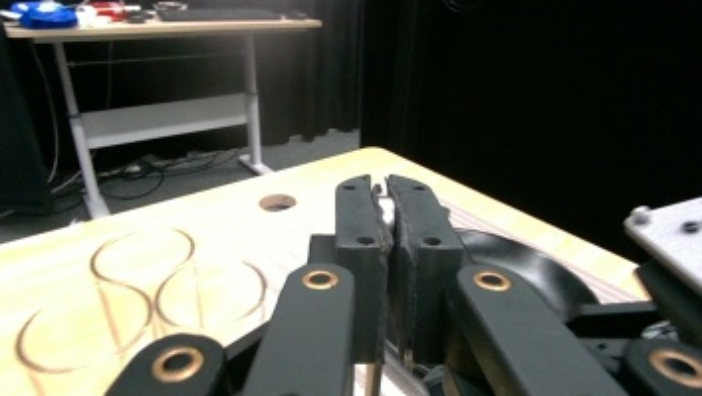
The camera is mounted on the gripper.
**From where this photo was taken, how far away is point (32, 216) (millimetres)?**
around 1630 millimetres

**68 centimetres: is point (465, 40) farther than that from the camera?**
yes

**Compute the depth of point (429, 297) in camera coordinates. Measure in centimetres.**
around 8.1 centimetres

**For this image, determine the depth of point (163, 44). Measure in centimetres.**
around 185.1 centimetres

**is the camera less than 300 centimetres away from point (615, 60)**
yes

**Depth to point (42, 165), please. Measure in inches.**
around 56.4 inches

